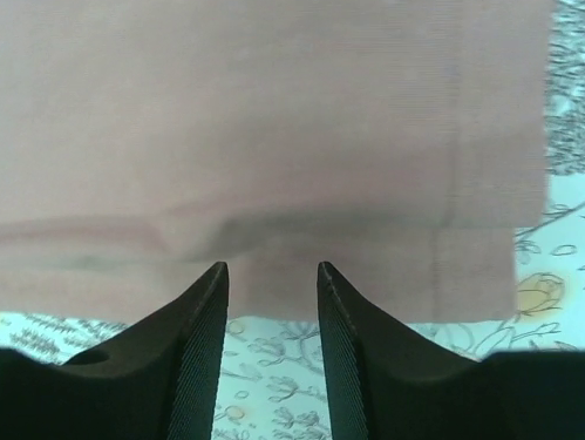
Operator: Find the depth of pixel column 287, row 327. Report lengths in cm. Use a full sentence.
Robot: In camera coordinates, pixel column 287, row 327 has a depth of 19.2 cm.
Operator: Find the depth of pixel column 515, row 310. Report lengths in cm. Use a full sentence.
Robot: In camera coordinates, pixel column 515, row 310 has a depth of 17.3 cm.
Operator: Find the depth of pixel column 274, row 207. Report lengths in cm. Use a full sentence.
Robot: In camera coordinates, pixel column 274, row 207 has a depth of 16.4 cm.
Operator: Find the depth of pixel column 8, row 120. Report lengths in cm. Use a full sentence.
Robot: In camera coordinates, pixel column 8, row 120 has a depth of 16.1 cm.
